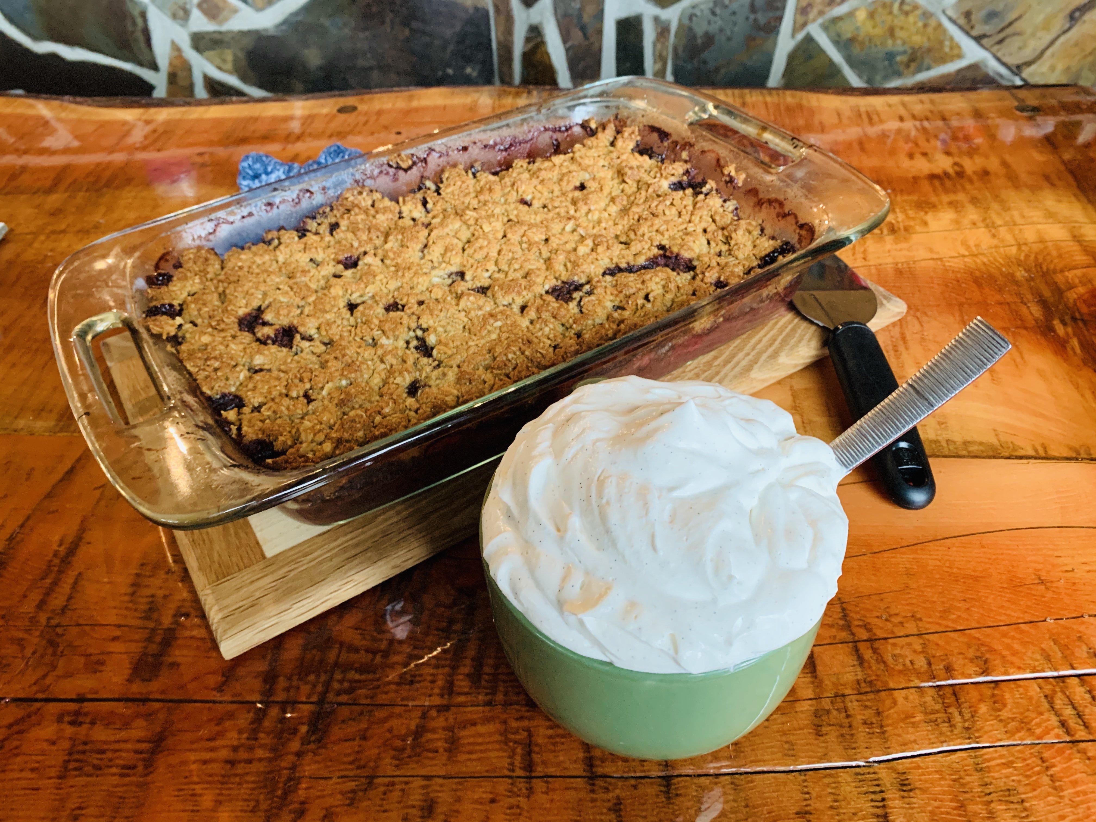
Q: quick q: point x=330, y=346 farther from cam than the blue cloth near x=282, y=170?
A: No
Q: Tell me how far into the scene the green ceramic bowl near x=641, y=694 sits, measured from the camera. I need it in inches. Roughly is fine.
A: 12 inches
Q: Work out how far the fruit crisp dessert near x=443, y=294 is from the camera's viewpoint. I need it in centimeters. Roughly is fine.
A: 46 centimeters
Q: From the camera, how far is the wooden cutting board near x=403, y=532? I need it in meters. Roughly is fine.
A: 0.40 meters
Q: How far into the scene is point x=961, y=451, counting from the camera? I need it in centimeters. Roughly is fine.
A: 43 centimeters
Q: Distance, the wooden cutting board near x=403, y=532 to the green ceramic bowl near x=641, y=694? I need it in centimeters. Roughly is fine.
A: 14 centimeters
